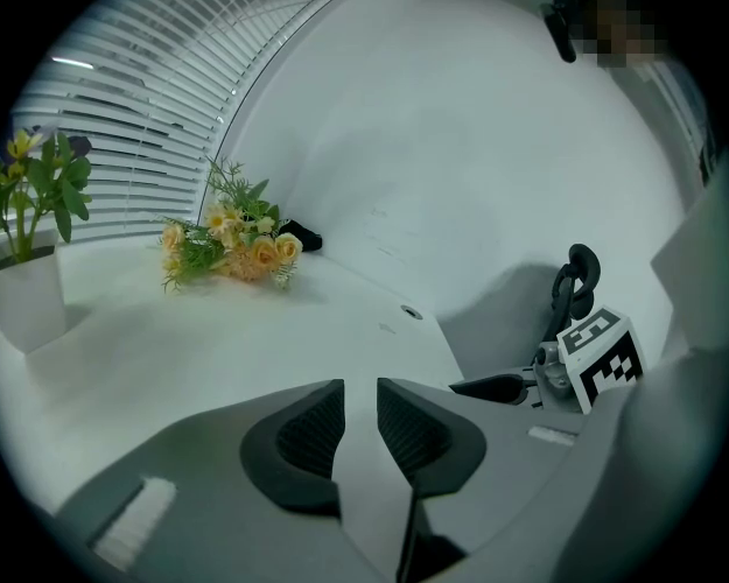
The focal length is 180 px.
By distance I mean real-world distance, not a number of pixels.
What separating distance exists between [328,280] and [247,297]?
0.204 m

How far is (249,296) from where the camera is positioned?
20.7 centimetres

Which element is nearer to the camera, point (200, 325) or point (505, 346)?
point (200, 325)

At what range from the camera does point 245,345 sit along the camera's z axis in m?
0.141

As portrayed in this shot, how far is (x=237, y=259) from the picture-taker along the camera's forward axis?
0.668 ft

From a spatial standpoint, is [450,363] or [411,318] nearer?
[450,363]

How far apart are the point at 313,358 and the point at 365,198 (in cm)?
49.3

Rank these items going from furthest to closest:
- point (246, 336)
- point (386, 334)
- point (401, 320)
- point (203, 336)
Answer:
point (401, 320)
point (386, 334)
point (246, 336)
point (203, 336)

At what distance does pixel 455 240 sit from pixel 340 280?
0.366 m

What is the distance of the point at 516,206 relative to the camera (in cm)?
42.7

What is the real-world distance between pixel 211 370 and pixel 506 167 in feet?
2.582

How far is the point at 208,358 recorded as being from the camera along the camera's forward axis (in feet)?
0.357

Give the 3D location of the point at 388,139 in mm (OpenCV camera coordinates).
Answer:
(77, -473, 445)

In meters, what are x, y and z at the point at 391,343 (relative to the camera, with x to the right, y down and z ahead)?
(0.042, 0.082, 0.270)

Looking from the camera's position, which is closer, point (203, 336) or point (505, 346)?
point (203, 336)

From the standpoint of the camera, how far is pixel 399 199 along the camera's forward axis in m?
0.491

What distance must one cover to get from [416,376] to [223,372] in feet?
0.717

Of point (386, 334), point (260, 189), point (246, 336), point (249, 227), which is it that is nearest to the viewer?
point (246, 336)

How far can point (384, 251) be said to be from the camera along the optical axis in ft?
1.764

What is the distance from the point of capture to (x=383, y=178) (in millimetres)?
482

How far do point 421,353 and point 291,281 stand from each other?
0.262m

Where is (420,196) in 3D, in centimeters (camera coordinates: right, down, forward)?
(16.7, -28.5, 47.8)

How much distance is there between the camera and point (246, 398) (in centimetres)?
10.1
